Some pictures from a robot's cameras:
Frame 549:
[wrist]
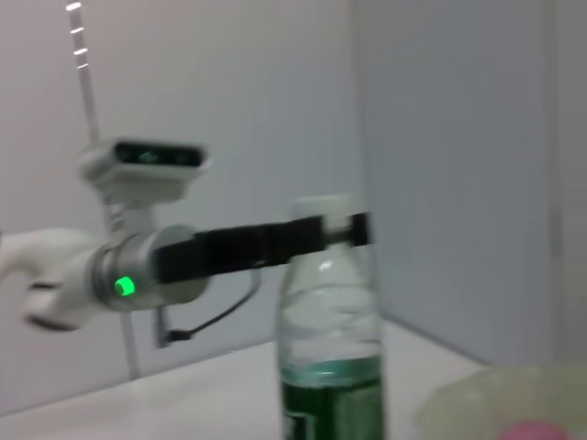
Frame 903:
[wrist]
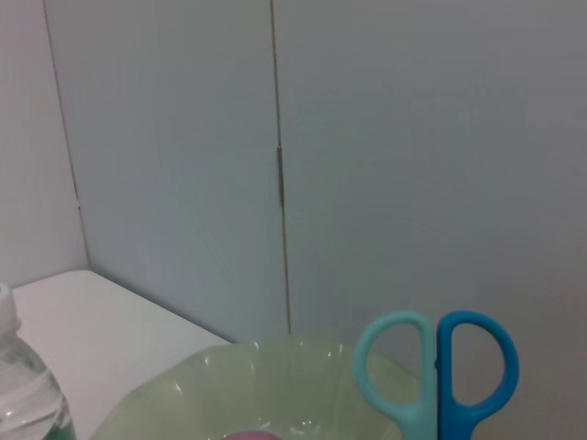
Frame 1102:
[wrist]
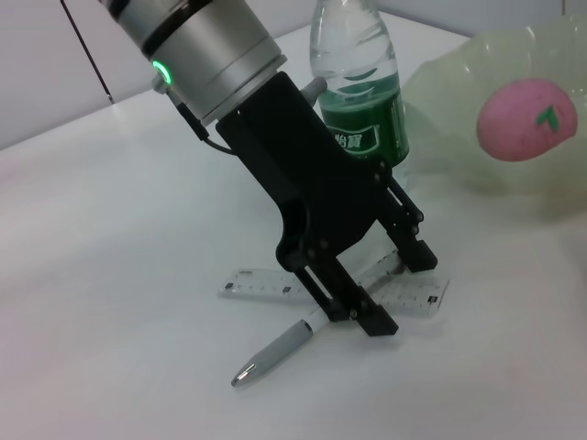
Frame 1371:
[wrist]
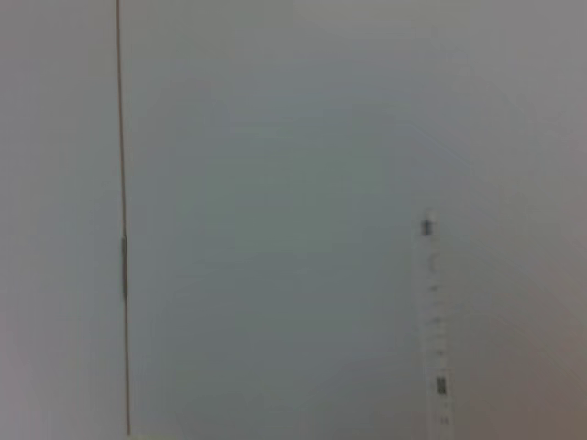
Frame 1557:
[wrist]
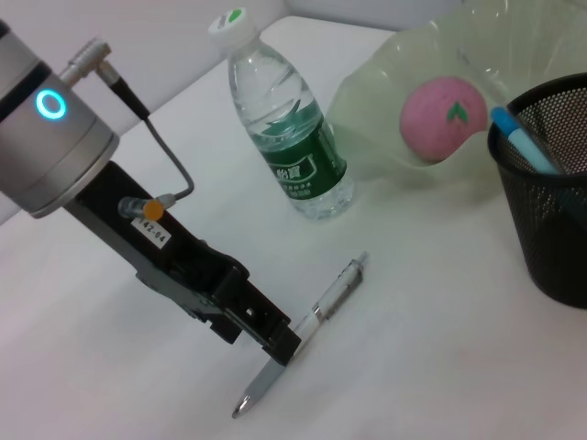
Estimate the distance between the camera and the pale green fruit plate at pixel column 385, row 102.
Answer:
About 512 millimeters
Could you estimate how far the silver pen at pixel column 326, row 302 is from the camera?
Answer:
About 392 millimeters
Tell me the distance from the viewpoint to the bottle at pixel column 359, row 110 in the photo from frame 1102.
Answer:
About 381 millimeters
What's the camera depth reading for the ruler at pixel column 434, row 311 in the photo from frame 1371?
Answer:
About 332 millimeters
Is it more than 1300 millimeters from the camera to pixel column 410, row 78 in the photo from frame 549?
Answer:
Nope
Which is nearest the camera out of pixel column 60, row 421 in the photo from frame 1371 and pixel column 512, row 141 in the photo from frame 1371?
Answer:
Pixel column 512, row 141 in the photo from frame 1371
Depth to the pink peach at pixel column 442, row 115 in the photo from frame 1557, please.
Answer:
About 422 millimeters
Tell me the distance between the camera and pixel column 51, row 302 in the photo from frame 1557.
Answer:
About 572 millimeters
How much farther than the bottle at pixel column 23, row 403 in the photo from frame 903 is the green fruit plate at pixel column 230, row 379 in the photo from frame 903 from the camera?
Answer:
About 160 millimeters
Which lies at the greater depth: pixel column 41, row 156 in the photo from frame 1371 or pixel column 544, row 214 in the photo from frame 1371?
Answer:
Pixel column 41, row 156 in the photo from frame 1371
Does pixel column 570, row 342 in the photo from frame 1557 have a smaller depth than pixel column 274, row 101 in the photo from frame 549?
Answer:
Yep
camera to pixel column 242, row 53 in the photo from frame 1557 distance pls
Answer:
About 389 millimeters
